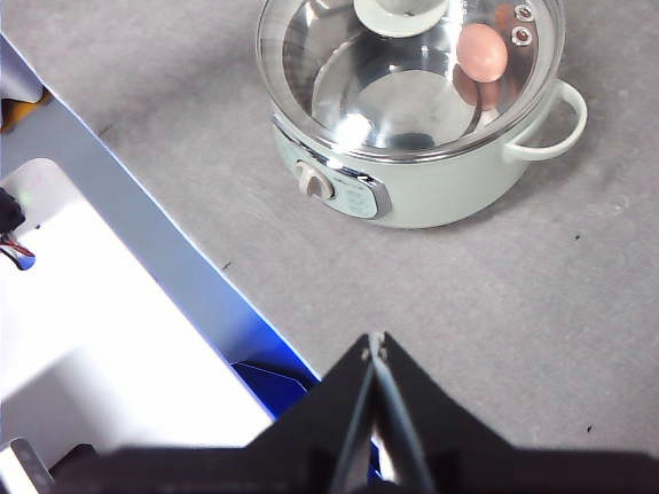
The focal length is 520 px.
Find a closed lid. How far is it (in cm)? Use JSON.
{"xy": [344, 60], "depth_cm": 51.5}
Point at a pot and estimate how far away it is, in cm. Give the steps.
Location: (441, 193)
Edges: (271, 101), (585, 101)
Apparent size = 585 - 271 = 314 px
Actual size ~ 23.8 cm
Distance = focal length * actual size / apparent size = 520 * 23.8 / 314 = 39.4 cm
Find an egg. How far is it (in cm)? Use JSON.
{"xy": [481, 51], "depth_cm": 45.3}
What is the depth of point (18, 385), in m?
0.463
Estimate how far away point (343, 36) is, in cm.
50.3
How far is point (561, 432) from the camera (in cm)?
41.4
